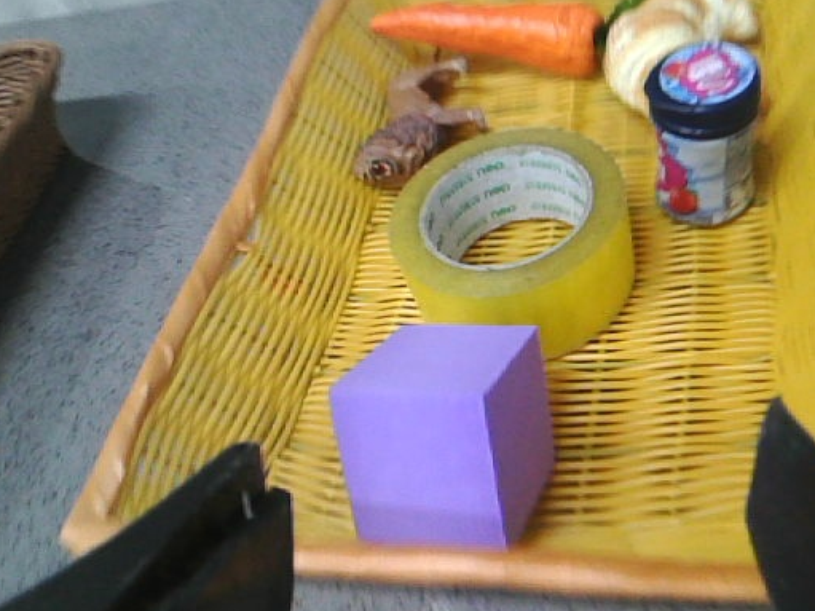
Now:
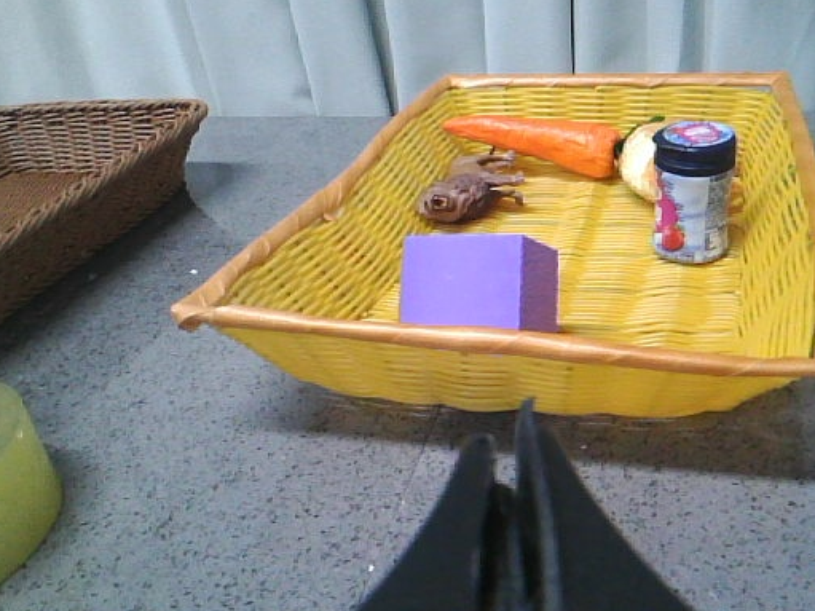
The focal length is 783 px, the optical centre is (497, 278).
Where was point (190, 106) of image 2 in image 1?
[38, 54]
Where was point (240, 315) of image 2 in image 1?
hidden
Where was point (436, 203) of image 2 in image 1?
[377, 172]
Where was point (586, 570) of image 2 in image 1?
on the gripper
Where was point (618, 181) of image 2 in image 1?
[603, 81]
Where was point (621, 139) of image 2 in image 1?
[602, 25]
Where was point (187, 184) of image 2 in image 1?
[69, 145]
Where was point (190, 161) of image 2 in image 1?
[65, 105]
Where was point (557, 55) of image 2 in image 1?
out of view
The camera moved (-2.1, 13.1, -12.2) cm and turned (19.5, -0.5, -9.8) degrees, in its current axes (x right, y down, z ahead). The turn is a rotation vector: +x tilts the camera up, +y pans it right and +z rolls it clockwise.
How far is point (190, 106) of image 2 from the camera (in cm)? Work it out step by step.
In image 1: (38, 54)
Lens distortion: small
Corrected for the turn = (38, 54) rotated by (-19.5, 0.5, 9.8) degrees = (91, 256)
Parallax in y = 256 − 106 = 150 px
Pixels from centre = 256 − 278 = -22 px
Depth = (focal length × move down − pixels from centre × move ahead) ÷ parallax = (783 × 13.1 − (-22) × (-12.2)) ÷ 150 = (10257.3 − 268.4) ÷ 150 = 9988.9 ÷ 150 = 66.6 cm
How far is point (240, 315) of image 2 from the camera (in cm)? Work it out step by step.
In image 1: hidden, so can't triangulate
Estimated depth ≈ 34.5 cm
